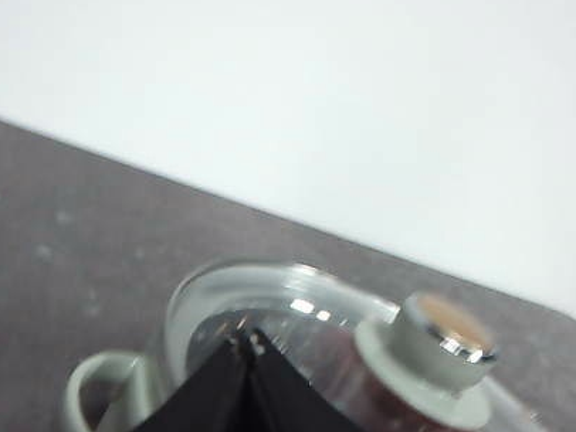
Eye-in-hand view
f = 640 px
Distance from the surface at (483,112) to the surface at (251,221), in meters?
0.364 meters
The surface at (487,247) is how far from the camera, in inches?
41.5 inches
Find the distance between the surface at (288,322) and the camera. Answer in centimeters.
39.1 centimeters
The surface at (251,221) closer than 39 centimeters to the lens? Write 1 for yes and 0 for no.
0
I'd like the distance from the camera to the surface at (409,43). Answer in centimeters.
84.2 centimeters
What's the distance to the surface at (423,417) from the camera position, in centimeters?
26.9 centimeters
